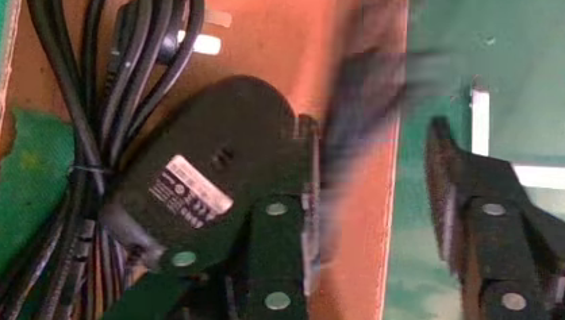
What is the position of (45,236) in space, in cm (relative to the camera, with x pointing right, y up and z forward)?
(-9.0, -2.9, 23.5)

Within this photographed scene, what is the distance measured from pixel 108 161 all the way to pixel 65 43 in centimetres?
4.7

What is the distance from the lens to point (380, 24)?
30.6 cm

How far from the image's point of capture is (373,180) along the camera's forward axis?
312 millimetres

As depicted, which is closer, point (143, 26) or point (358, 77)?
point (143, 26)

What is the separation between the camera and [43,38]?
0.218 meters

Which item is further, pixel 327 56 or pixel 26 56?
pixel 327 56

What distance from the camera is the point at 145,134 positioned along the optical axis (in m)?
0.257

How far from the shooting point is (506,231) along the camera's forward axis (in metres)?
0.104

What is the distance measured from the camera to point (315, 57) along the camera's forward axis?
322 mm

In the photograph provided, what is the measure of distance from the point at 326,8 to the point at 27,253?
0.193 metres

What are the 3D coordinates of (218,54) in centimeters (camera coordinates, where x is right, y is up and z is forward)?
(-3.0, 5.1, 28.5)

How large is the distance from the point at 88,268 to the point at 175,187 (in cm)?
4.5

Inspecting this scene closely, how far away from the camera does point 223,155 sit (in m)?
0.261

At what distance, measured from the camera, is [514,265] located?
0.312ft

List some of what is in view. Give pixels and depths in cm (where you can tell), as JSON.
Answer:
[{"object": "power cord", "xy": [104, 24]}, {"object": "mouse", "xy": [204, 177], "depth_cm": 25.5}]

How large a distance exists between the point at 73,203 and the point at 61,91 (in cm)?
4.3
